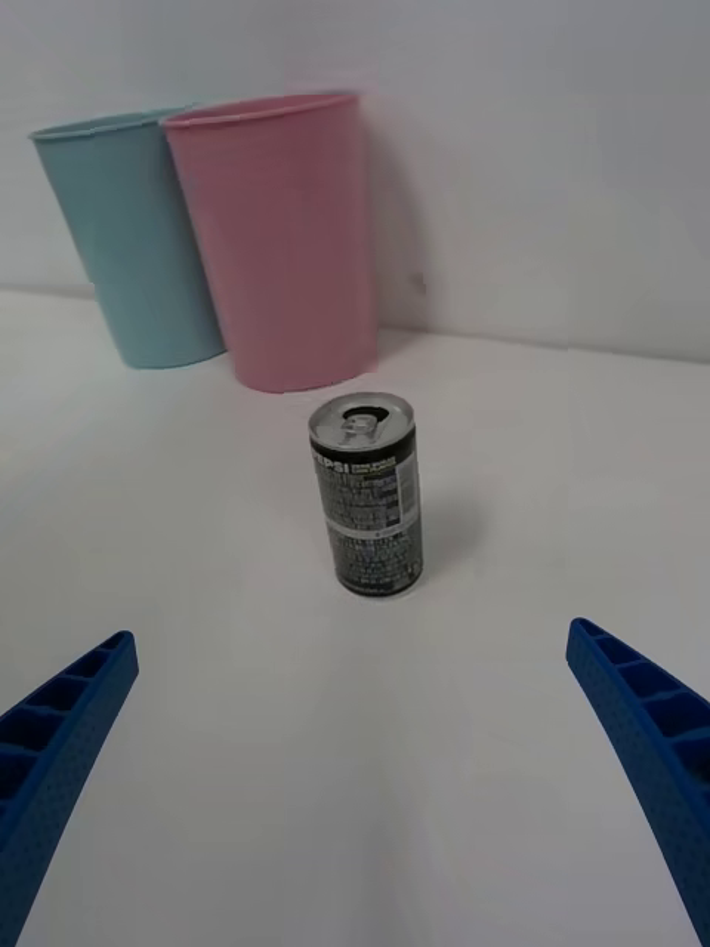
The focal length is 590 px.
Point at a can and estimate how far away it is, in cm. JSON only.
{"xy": [369, 491], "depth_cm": 27.9}
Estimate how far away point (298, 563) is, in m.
0.353
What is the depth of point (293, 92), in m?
0.531
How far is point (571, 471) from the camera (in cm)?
39.2
